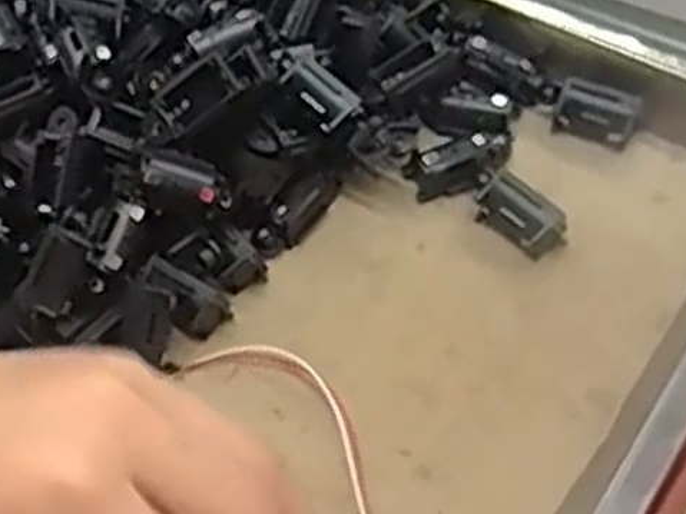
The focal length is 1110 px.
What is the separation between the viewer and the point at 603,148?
1.280 ft

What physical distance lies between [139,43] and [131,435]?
18.1 centimetres

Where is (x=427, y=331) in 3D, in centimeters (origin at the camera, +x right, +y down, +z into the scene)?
(2.7, 2.4, 35.3)

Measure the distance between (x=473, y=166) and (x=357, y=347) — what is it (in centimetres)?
7.5

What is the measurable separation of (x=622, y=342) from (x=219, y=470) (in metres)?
0.157

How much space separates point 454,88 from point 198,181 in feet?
0.330

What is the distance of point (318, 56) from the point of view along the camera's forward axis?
1.243ft

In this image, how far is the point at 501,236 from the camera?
370mm

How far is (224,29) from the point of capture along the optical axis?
0.365 meters

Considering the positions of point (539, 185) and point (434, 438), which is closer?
point (434, 438)

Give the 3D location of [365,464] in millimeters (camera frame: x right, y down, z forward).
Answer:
(7, 62, 329)

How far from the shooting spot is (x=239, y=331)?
13.96 inches

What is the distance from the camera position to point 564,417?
340mm

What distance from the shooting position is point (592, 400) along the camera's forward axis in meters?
0.342

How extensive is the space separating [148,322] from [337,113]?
8.9 cm

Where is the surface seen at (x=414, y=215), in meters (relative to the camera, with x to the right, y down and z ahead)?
(0.024, -0.014, 0.377)

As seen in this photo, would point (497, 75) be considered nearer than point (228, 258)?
No

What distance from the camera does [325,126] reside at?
1.167ft

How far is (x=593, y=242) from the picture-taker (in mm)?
368

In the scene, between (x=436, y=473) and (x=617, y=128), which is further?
(x=617, y=128)

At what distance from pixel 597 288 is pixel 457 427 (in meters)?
0.066
